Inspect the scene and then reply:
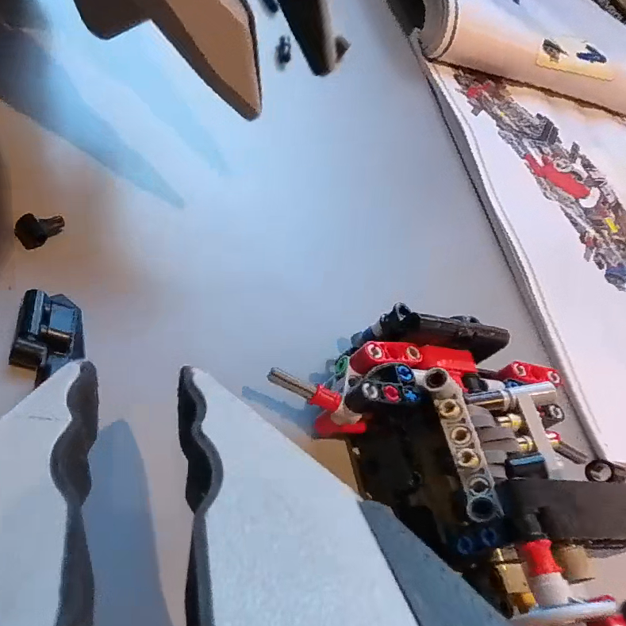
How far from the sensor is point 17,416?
10.2 centimetres

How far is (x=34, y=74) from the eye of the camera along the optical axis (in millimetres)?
243

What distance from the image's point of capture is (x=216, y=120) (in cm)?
28.9

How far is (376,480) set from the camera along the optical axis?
0.682 feet

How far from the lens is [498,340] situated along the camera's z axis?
24.1 centimetres

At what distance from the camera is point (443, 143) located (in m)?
0.386
